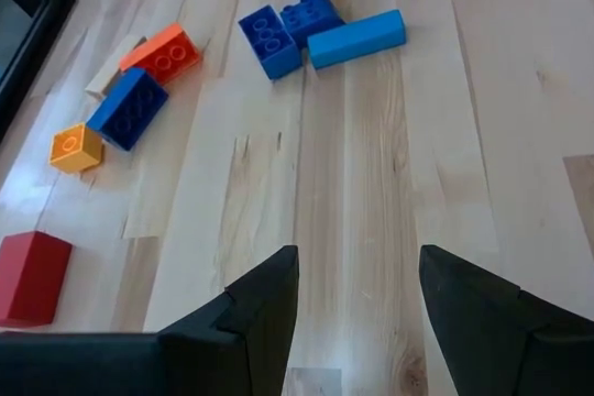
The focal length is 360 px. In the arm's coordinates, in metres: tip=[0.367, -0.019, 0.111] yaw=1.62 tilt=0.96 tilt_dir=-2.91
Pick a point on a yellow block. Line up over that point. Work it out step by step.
Yellow block: pixel (76, 147)
Spot straight below the gripper: (393, 336)
Error right in the image ≈ -0.241 m
Error up in the image ≈ 0.156 m
Image right, in the arm's axes = (cos(yaw), sin(yaw)) = (cos(1.62), sin(1.62)) = (-0.049, 0.999)
Image up, in the arm's axes = (-sin(yaw), cos(yaw)) = (-0.999, -0.049)
Move = error right * image right + error up * image up = -0.241 * (-0.049, 0.999) + 0.156 * (-0.999, -0.049) = (-0.144, -0.248) m
Goal = tip + move = (0.367, -0.019) + (-0.144, -0.248) = (0.223, -0.267) m
Length of the move = sqrt((-0.144)^2 + (-0.248)^2) = 0.287 m
Already lined up (within 0.02 m)? 0.287 >= 0.02, so no
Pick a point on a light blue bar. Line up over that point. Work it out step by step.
Light blue bar: pixel (372, 34)
Spot straight below the gripper: (393, 336)
Error right in the image ≈ 0.011 m (measured parallel to the ground, though from here the point appears left of the landing spot)
Error up in the image ≈ 0.212 m
Image right, in the arm's axes = (cos(yaw), sin(yaw)) = (cos(1.62), sin(1.62)) = (-0.049, 0.999)
Image up, in the arm's axes = (-sin(yaw), cos(yaw)) = (-0.999, -0.049)
Move = error right * image right + error up * image up = 0.011 * (-0.049, 0.999) + 0.212 * (-0.999, -0.049) = (-0.212, 0.001) m
Goal = tip + move = (0.367, -0.019) + (-0.212, 0.001) = (0.155, -0.018) m
Length of the move = sqrt((-0.212)^2 + 0.001^2) = 0.212 m
Already lined up (within 0.02 m)? 0.212 >= 0.02, so no
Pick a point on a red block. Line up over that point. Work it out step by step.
Red block: pixel (18, 304)
Spot straight below the gripper: (393, 336)
Error right in the image ≈ -0.236 m
Error up in the image ≈ 0.028 m
Image right, in the arm's axes = (cos(yaw), sin(yaw)) = (cos(1.62), sin(1.62)) = (-0.049, 0.999)
Image up, in the arm's axes = (-sin(yaw), cos(yaw)) = (-0.999, -0.049)
Move = error right * image right + error up * image up = -0.236 * (-0.049, 0.999) + 0.028 * (-0.999, -0.049) = (-0.016, -0.237) m
Goal = tip + move = (0.367, -0.019) + (-0.016, -0.237) = (0.351, -0.256) m
Length of the move = sqrt((-0.016)^2 + (-0.237)^2) = 0.238 m
Already lined up (within 0.02 m)? 0.238 >= 0.02, so no
